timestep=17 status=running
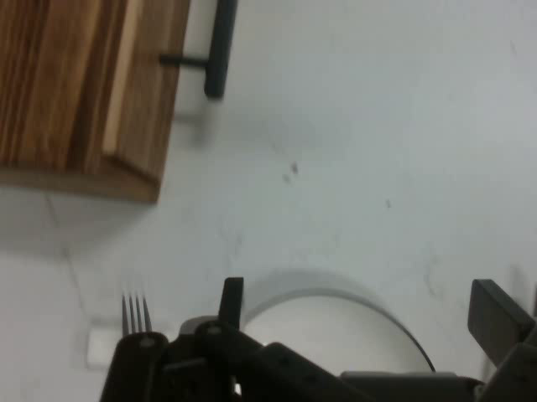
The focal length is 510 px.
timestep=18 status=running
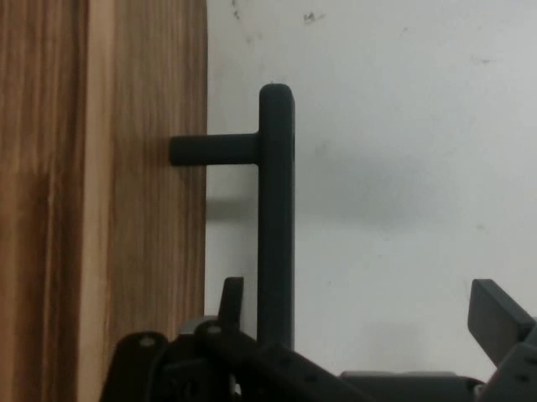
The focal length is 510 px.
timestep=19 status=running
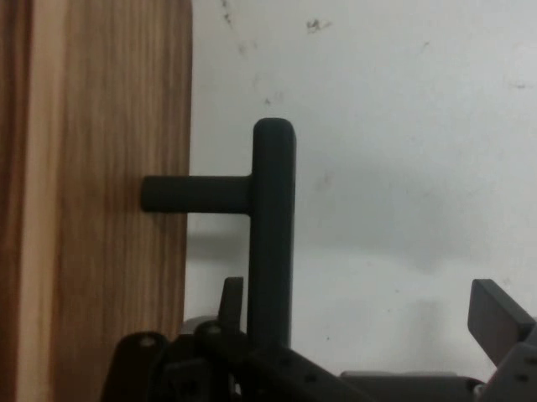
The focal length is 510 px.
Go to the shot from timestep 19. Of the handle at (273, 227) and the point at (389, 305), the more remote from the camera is the point at (389, 305).
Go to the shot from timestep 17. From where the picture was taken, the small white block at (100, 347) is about forty-six centimetres away.
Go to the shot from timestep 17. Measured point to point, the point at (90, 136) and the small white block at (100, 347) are twenty-two centimetres apart.
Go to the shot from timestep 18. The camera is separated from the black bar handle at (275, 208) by twenty-three centimetres.
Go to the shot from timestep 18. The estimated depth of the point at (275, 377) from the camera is ten centimetres.
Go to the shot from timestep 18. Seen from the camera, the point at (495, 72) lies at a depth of twenty-seven centimetres.
